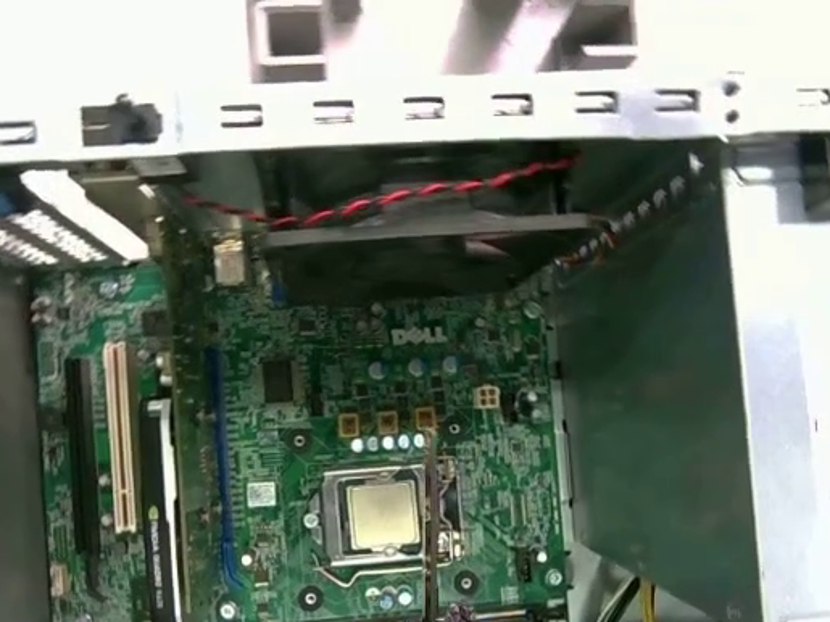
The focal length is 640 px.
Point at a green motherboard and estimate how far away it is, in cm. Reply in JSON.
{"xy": [308, 411], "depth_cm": 30.7}
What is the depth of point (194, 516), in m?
0.24
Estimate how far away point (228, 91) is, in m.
0.15
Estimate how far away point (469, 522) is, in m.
0.31
